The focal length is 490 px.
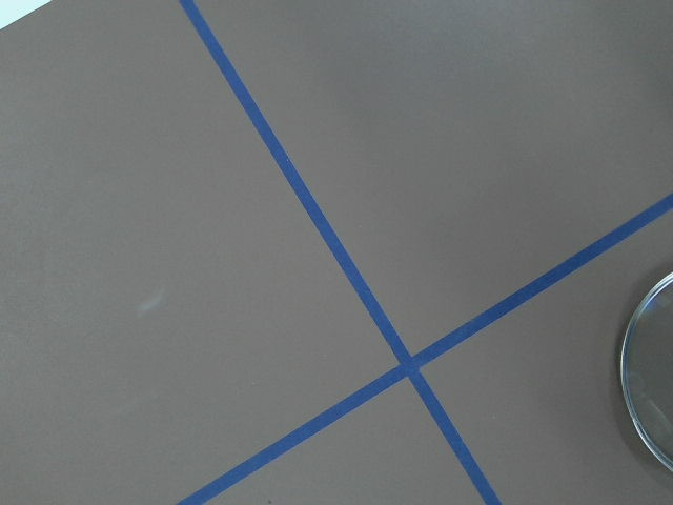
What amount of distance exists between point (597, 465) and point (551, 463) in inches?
1.37

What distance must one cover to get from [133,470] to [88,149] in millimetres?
251

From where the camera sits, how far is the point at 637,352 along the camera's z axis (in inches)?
14.65

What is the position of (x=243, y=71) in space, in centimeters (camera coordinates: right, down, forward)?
(-7.5, -14.9, 39.5)

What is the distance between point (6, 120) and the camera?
0.392 m

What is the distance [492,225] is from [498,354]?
0.099m

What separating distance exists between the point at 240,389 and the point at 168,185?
0.169 metres

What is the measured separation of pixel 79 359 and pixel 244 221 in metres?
0.164

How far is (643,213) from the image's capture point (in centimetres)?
38.2

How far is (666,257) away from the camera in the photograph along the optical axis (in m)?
0.379

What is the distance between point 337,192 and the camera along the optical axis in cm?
38.5

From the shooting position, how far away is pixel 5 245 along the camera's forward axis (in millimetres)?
382

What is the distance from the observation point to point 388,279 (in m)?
0.378

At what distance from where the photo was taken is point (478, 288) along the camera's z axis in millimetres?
377

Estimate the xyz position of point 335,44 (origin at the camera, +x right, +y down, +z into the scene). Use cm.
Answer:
(0.0, -17.1, 39.6)

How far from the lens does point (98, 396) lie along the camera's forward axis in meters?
0.371

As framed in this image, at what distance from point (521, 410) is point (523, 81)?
0.259 metres

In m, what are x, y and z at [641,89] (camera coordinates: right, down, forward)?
(0.246, -0.133, 0.392)
